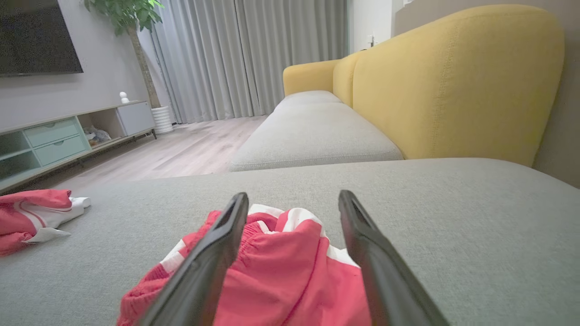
Where along the depth axis is the low cabinet at [68, 135], counting from the camera? Use cm.
approx. 184.5cm
Work out how far pixel [501, 298] is from the camera's viewpoint. Use cm.
approx. 18.7cm
Find the distance between pixel [298, 103] and the low cabinet at [68, 135]. Use cm.
approx. 198.3cm
Tell me how far into the scene pixel [43, 85] sits, measured from the camera. Use cm.
approx. 194.2cm
Tell me the distance between the camera and pixel [502, 41]. Use cm.
approx. 46.3cm
